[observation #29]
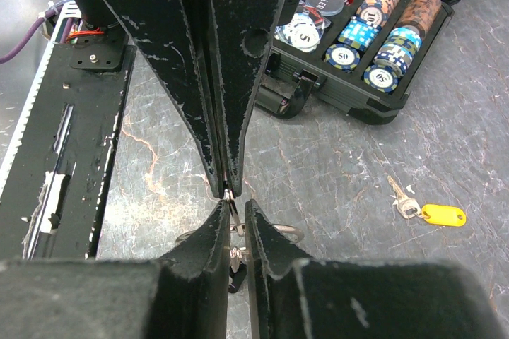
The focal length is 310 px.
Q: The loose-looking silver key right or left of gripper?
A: Right.
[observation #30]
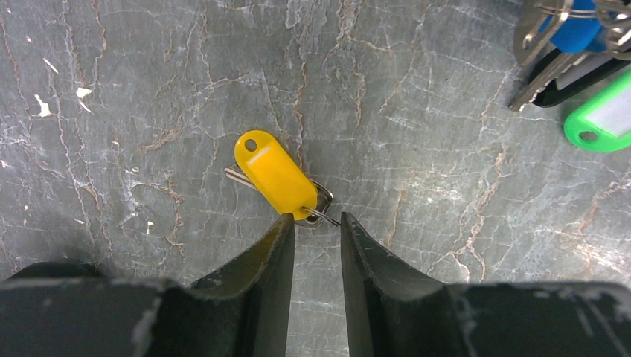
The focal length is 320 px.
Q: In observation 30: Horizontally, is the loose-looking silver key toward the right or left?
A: Right.
